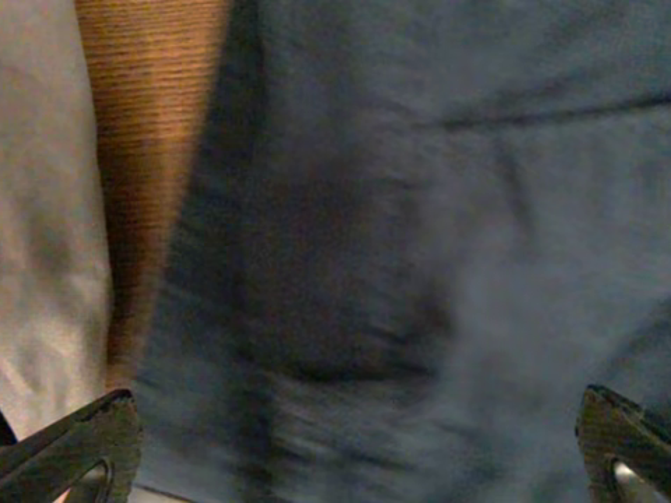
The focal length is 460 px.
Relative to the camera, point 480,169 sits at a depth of 0.16 meters.
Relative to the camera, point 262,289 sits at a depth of 0.16 meters.
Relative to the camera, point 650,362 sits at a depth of 0.16 meters.
